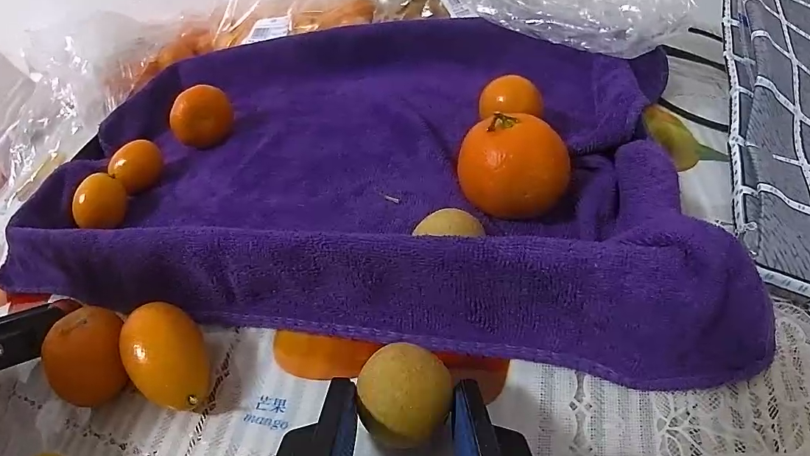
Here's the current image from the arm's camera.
Prompt: If the towel at (254,202) were shoved to the left across the picture, would it head toward the edge or the middle?
Response: The edge

Prompt: Which side edge of the frame is the towel at (254,202) farthest from: right or left?
Response: Right

